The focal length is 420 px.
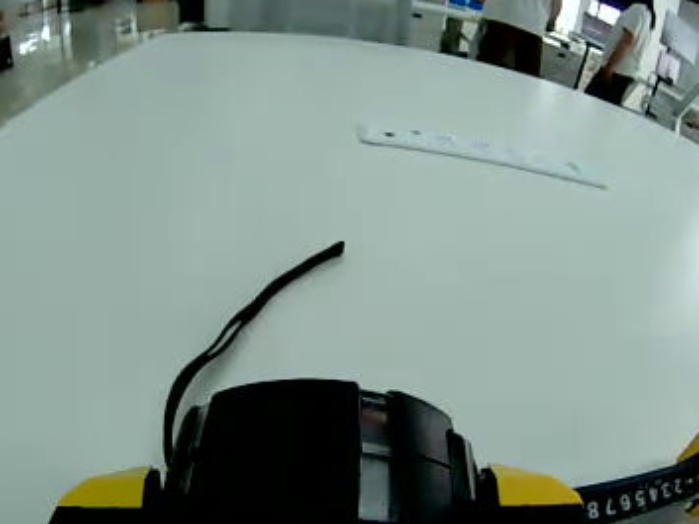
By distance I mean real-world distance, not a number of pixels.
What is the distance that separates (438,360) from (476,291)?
0.065m

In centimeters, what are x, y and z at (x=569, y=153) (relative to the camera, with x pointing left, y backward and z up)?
(-29.4, -49.2, 14.6)

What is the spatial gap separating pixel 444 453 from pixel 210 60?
681 millimetres

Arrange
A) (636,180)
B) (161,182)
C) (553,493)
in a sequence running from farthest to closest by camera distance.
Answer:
(636,180)
(161,182)
(553,493)

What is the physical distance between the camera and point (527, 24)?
2225 mm

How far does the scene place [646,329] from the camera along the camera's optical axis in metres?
0.247

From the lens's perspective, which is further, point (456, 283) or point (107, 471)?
point (456, 283)

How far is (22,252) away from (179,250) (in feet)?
0.382

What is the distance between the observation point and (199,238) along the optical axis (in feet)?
0.835

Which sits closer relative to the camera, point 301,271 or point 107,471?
point 107,471

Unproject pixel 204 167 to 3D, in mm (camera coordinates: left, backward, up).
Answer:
(118, -324, 78)

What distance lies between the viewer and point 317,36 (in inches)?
32.98

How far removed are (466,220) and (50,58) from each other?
15.788 ft

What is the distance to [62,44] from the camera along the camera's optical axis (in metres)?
3.471

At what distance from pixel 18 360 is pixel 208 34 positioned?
2.779ft

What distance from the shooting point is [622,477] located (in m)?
0.159

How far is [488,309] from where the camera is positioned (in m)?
0.241

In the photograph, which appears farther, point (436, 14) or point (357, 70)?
point (436, 14)

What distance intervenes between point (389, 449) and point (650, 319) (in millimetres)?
282

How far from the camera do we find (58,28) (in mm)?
3794

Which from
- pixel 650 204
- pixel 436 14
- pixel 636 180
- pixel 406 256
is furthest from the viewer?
pixel 436 14

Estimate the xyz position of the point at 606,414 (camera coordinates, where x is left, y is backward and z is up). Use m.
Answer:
(-0.143, -0.189, -0.083)

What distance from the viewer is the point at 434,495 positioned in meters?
0.077
